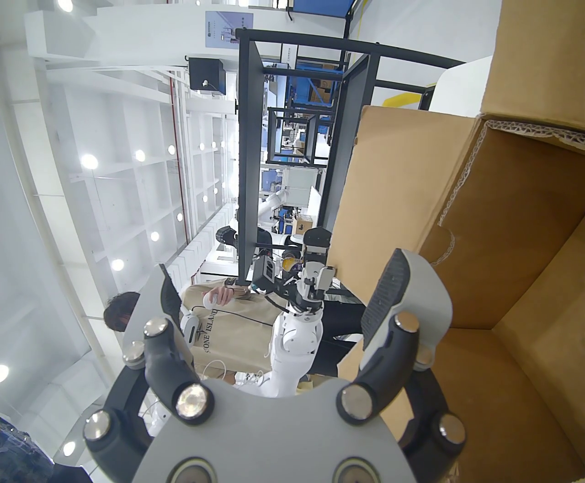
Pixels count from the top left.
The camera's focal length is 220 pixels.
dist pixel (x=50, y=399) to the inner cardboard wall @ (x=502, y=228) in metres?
The distance is about 4.73 m.
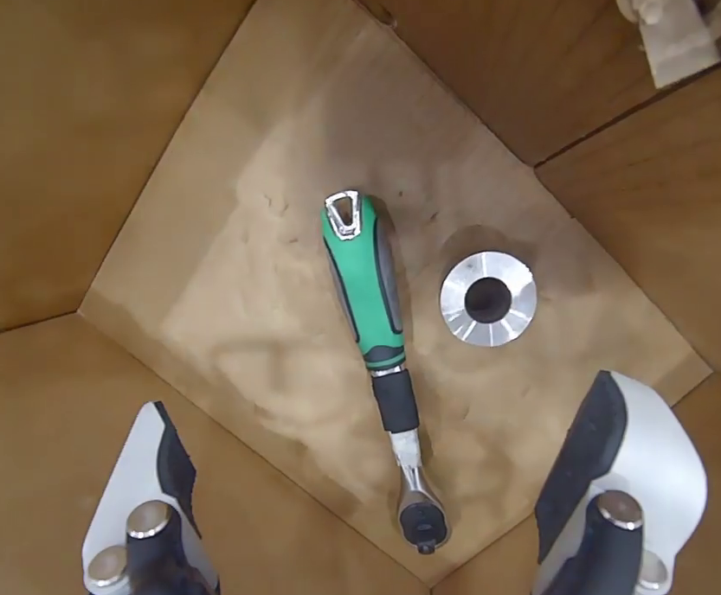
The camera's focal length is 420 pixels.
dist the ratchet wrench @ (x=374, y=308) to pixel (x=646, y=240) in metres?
The distance is about 0.12 m.
